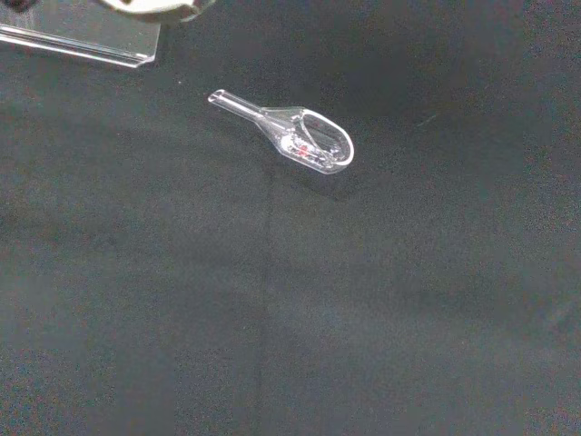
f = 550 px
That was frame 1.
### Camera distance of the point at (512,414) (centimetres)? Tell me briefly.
Depth: 33.7 cm.

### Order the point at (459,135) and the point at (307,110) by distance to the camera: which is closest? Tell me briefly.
That's the point at (307,110).

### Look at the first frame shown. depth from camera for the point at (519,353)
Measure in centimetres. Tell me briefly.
About 36.2 cm.

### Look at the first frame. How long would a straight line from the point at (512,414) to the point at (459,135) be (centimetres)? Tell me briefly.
They're about 22.3 cm apart.

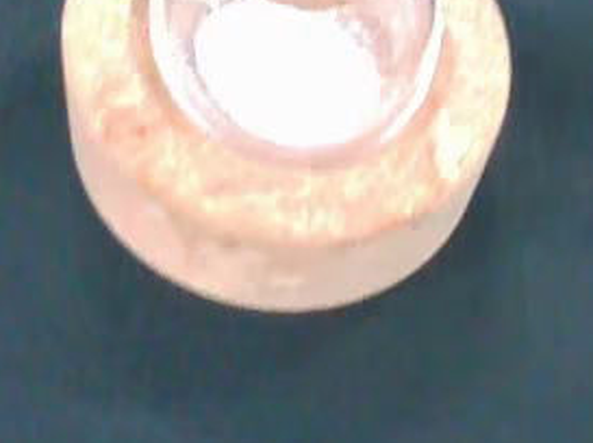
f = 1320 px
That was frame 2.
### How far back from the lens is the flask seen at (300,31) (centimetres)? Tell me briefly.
I'd estimate 22.4 cm.

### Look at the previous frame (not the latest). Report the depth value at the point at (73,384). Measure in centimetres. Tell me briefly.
It's about 27.3 cm away.

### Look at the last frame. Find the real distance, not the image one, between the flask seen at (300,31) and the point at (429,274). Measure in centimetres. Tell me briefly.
Close to 5.5 cm.

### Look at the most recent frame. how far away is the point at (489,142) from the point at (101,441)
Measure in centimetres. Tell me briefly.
Around 8.5 cm, point to point.

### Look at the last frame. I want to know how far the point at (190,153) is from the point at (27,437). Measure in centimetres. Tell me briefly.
Straight line: 5.5 cm.

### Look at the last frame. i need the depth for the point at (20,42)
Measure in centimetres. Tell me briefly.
I'd say 26.4 cm.

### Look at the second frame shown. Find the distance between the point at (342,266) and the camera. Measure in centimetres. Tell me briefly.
Looks like 23.2 cm.

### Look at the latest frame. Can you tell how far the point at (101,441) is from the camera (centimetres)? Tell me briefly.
23.0 cm or so.

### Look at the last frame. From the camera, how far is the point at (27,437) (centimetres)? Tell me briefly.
22.9 cm from the camera.

